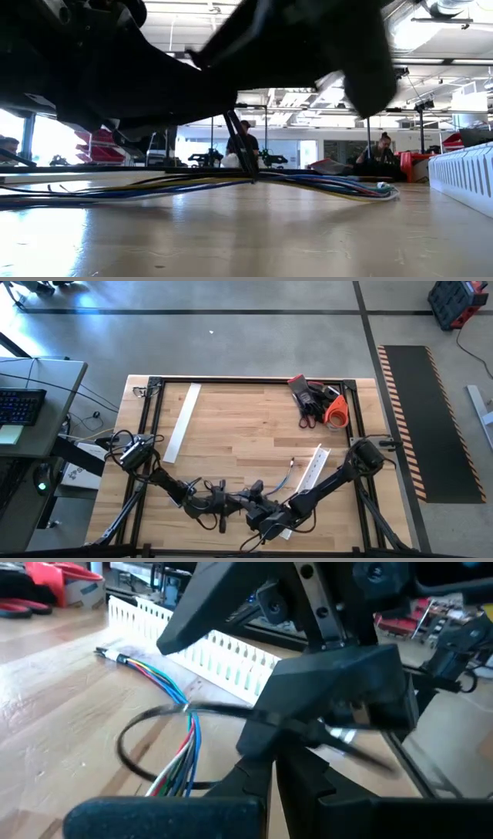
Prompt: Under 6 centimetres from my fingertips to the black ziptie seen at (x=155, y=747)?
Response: nope

